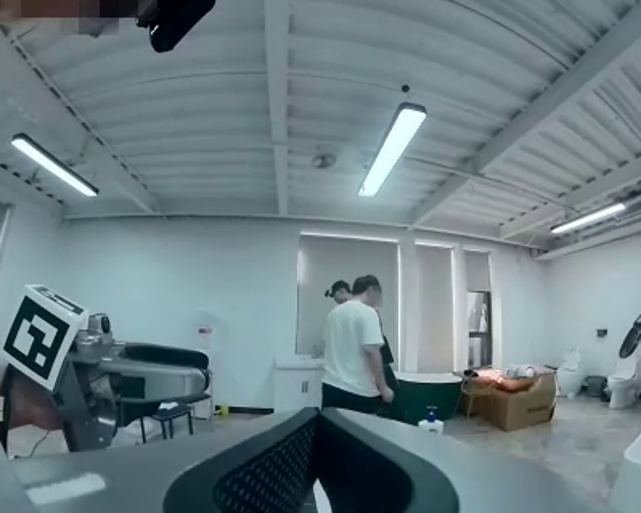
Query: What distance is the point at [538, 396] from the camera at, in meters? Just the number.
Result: 1.946
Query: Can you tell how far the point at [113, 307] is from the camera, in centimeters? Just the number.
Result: 282.9
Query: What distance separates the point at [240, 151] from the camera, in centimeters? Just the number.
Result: 233.7
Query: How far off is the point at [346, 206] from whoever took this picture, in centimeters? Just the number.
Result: 342.8
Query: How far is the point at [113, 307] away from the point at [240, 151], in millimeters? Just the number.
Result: 2809
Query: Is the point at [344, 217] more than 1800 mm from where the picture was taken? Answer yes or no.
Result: yes
